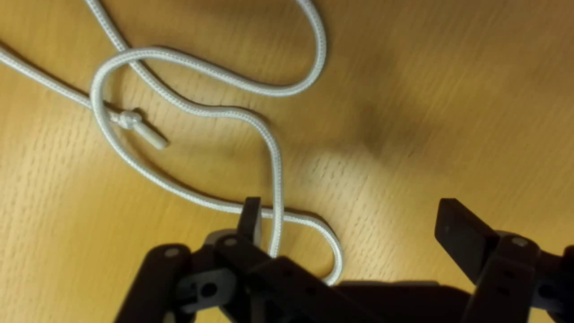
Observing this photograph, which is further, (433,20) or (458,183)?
(458,183)

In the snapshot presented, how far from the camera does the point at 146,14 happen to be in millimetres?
182

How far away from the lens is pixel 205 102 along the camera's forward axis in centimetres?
19.7

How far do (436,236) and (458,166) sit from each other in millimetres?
71

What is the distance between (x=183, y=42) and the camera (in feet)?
0.613

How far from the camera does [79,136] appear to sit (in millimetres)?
202

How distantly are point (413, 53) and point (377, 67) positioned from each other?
22 mm

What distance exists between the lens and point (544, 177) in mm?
216

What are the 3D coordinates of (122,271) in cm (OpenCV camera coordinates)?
(-11.6, 7.6, 22.9)

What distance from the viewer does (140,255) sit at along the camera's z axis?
8.91 inches

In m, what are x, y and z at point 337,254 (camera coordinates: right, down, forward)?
(0.033, 0.062, 0.224)

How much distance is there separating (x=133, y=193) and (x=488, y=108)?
0.229m

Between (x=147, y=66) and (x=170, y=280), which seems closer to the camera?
(x=170, y=280)

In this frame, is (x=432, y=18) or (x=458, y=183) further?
(x=458, y=183)

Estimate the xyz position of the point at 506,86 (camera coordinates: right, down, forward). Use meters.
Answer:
(0.131, -0.046, 0.198)

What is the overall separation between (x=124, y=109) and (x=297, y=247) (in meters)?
0.141

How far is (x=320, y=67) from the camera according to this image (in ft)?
0.621

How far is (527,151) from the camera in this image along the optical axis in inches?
8.28

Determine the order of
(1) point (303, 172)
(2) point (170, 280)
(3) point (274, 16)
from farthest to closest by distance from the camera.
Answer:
1. (1) point (303, 172)
2. (3) point (274, 16)
3. (2) point (170, 280)

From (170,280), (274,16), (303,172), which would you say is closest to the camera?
(170,280)

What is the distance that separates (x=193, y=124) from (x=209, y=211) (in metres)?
0.058

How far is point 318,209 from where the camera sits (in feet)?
0.718

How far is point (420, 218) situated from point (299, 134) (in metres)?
0.102
